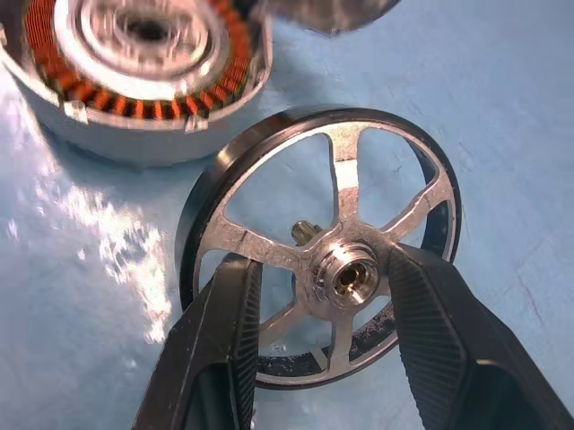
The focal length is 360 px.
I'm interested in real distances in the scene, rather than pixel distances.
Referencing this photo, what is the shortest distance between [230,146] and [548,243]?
0.730 feet

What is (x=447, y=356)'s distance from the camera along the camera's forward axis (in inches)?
2.52

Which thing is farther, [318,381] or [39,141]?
[39,141]

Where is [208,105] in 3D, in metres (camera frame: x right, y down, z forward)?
(-0.030, -0.044, 0.141)

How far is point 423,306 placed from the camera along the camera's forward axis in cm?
7.3

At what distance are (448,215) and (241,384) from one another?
0.258ft

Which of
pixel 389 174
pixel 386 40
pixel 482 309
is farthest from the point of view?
pixel 386 40

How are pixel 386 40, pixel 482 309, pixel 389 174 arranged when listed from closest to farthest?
pixel 482 309 → pixel 389 174 → pixel 386 40

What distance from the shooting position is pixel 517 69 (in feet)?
0.889

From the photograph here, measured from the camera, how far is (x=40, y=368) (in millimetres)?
118

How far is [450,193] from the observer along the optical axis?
4.05 inches

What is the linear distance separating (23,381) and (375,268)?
0.120 metres

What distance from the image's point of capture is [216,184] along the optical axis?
0.272 feet

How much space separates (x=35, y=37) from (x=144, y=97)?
4.4 centimetres

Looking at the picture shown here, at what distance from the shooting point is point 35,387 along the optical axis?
0.381 ft

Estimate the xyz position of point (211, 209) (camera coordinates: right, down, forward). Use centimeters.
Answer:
(-1.7, -0.2, 8.2)

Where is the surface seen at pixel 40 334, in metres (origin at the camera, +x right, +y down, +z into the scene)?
(-0.084, 0.041, 0.121)

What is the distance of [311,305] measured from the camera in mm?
97

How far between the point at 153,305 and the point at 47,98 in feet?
0.271

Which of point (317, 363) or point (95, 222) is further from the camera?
point (95, 222)

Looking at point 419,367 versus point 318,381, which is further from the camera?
point 318,381

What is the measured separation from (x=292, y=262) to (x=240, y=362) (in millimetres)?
31

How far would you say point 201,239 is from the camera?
0.273 ft
